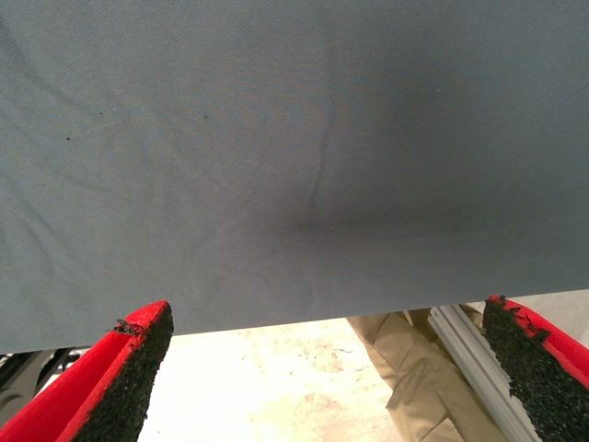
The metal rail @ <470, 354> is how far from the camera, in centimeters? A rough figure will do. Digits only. 73
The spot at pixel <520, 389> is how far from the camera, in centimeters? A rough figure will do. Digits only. 8
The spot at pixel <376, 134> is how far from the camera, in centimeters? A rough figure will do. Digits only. 18
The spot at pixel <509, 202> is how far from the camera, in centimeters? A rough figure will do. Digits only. 21
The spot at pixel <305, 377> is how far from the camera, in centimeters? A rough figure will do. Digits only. 151
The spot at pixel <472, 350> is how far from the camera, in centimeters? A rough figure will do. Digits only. 72
